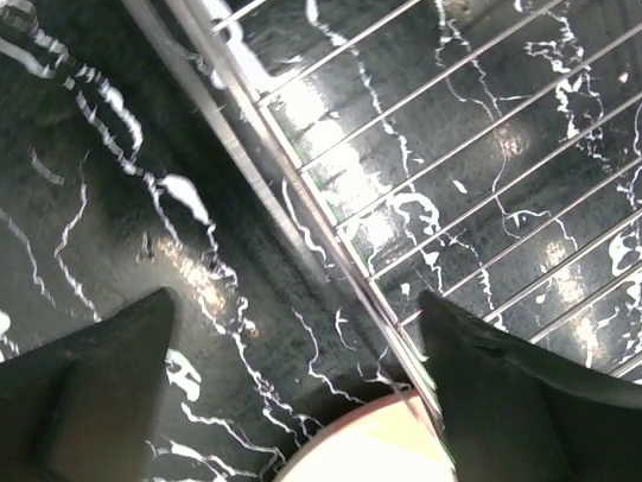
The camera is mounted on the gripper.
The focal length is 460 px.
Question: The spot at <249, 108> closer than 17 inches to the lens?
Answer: yes

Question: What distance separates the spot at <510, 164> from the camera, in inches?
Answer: 9.4 inches

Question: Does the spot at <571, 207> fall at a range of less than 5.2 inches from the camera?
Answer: no

